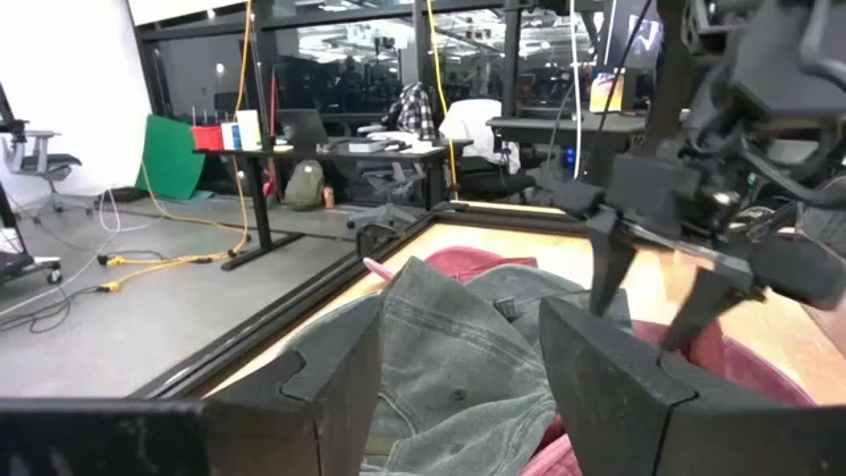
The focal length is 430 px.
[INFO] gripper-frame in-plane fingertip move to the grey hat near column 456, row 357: 1.0cm right, 12.5cm down
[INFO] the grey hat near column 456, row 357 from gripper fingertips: 20.3cm
